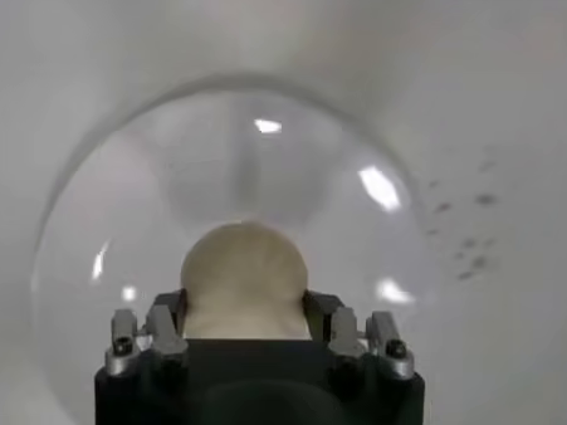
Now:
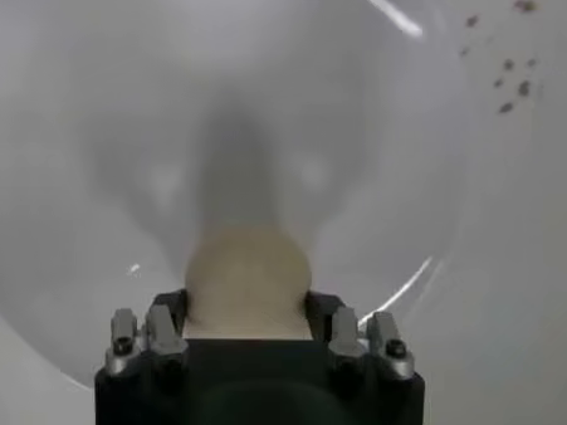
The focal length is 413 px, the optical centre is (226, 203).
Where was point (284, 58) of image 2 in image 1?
[290, 226]
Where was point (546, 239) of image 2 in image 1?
[477, 382]
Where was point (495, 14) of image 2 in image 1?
[452, 208]
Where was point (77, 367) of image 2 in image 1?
out of view
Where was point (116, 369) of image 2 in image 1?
on the gripper
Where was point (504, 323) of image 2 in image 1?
out of view
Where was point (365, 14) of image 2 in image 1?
[353, 201]
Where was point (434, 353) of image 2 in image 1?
out of view
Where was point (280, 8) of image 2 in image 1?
[292, 190]
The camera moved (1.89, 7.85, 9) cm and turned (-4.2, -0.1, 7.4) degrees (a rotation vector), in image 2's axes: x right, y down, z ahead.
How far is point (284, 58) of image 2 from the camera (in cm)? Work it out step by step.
Match in image 1: (290, 226)
Lens distortion: small
Without the rotation = (290, 226) rotated by (4.2, 0.1, -7.4) degrees = (291, 187)
Shift in y = 187 - 58 = 129 px
Pixels from centre = 187 - 203 = -16 px
Depth = (focal length · move down - pixels from centre · move ahead) / shift = (413 · 7.85 - (-16) · 9) / 129 = (3242.05 - (-144)) / 129 = 3386.05 / 129 = 26.2 cm
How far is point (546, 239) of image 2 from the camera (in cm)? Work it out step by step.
Match in image 1: (477, 382)
Lens distortion: small
Without the rotation = (477, 382) rotated by (4.2, 0.1, -7.4) degrees = (490, 315)
Shift in y = 315 - 239 = 76 px
Pixels from centre = 315 - 203 = 112 px
Depth = (focal length · move down - pixels from centre · move ahead) / shift = (413 · 7.85 - 112 · 9) / 76 = (3242.05 - 1008) / 76 = 2234.05 / 76 = 29.4 cm
